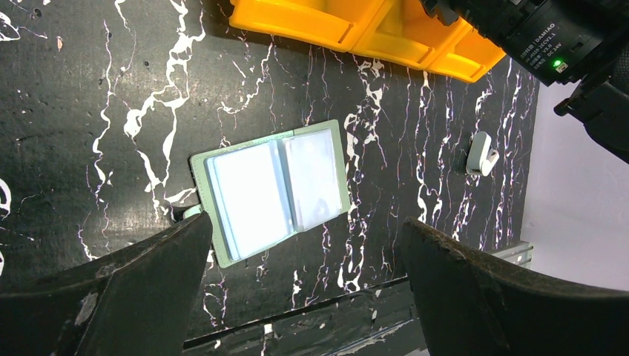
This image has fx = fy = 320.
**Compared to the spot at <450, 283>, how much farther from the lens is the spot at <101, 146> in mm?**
around 128 millimeters

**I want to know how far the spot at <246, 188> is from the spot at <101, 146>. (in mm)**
around 114 millimeters

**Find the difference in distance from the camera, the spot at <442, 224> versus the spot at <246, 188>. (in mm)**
around 214 millimeters

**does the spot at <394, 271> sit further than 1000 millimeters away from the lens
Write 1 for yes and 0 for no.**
0

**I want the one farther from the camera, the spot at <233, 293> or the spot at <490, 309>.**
the spot at <233, 293>

